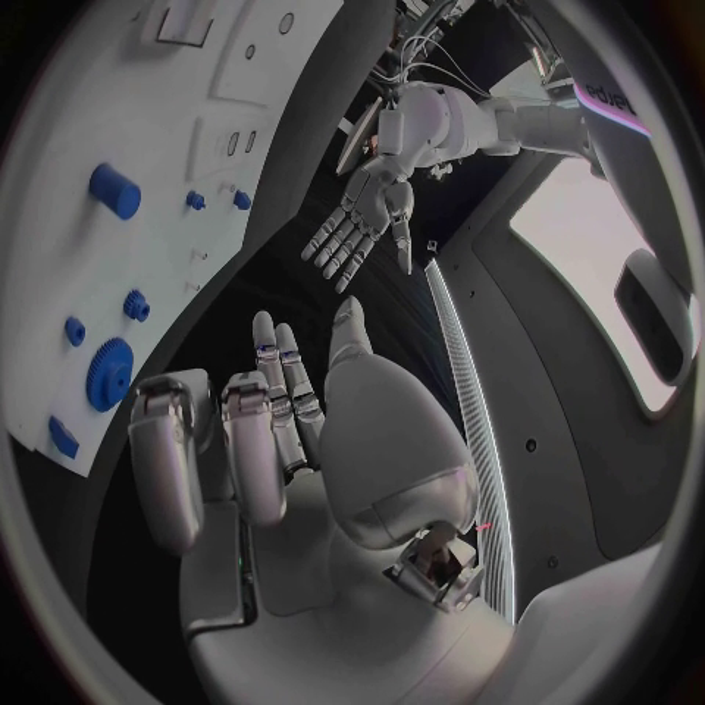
[INFO] point [251, 146] depth: 16.1 centimeters
[INFO] depth at point [194, 316]: 23.2 centimeters
[INFO] point [200, 231] to point [221, 191] dist: 4.0 centimeters
[INFO] measured depth of point [291, 147]: 26.4 centimeters
